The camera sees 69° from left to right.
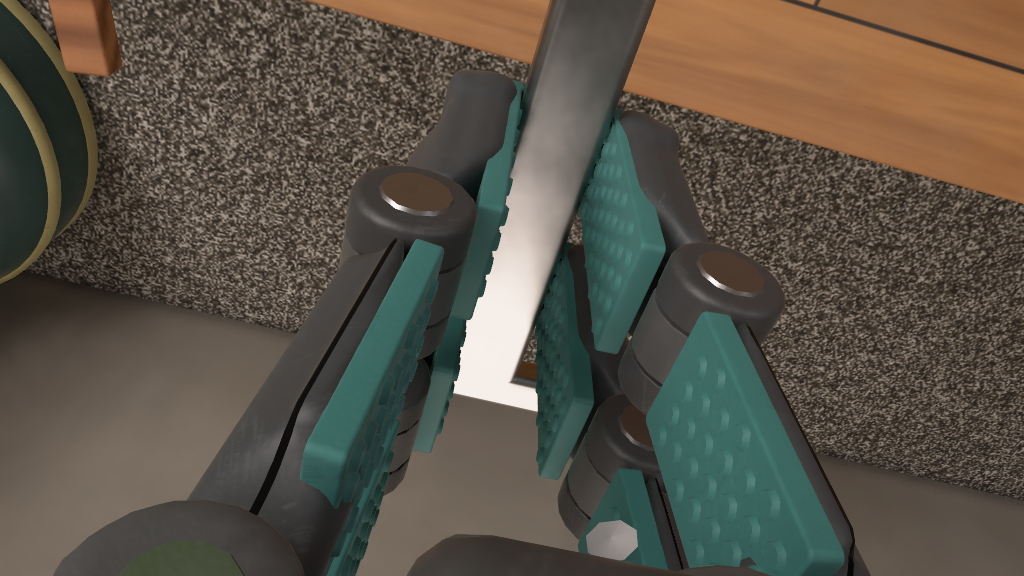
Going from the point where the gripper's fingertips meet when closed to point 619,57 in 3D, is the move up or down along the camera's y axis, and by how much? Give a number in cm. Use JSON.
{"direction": "up", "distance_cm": 3.3}

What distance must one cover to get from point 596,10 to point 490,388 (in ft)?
0.279

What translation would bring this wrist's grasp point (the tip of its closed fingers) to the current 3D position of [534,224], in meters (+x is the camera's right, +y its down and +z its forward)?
(0.001, -0.007, 0.007)

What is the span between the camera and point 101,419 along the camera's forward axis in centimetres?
121.5

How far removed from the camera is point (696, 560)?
0.082 m

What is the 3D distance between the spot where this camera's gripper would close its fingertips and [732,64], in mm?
318

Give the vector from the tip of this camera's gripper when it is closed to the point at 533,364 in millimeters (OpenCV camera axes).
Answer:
(2, 23, 36)

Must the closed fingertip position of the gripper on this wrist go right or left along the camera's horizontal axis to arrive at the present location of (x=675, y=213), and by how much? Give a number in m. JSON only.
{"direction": "right", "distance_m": 0.021}

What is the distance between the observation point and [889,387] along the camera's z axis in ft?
4.919

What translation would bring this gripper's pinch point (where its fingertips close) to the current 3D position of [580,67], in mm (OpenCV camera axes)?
(8, -31, -11)

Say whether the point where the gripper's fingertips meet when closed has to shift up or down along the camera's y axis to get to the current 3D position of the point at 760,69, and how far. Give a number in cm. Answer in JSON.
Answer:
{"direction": "up", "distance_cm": 11.4}

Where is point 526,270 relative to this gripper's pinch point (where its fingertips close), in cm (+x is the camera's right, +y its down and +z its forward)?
(0.0, 0.2, 1.3)

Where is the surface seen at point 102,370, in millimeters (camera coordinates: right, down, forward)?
(-705, 142, 1291)

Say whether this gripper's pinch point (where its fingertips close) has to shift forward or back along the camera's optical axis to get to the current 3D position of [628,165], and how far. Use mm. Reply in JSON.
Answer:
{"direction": "back", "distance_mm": 18}

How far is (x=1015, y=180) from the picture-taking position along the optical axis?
0.440 meters

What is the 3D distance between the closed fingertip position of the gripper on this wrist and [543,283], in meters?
0.016

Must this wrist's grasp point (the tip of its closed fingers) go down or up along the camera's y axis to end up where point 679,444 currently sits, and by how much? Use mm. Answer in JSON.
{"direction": "down", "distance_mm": 24}

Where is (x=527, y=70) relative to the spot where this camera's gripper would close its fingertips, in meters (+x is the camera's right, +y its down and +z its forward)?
(0.021, -0.328, 1.015)
